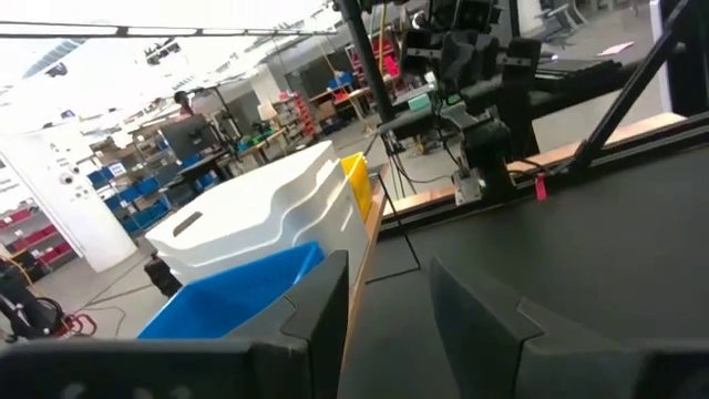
Check whether the distance from the camera to the point at x=552, y=304 is below 70 cm. Yes or no?
Answer:
Yes
How far off is the point at x=647, y=262 from whoever took this picture in cm? Digits only.
Answer:
41.8
distance from the point at x=447, y=63 to the point at x=363, y=167 in cm? Digits only.
Answer:
18.3
If I'm looking through this camera, how far away is the point at x=486, y=299 in cm? Digits only.
Answer:
7.2
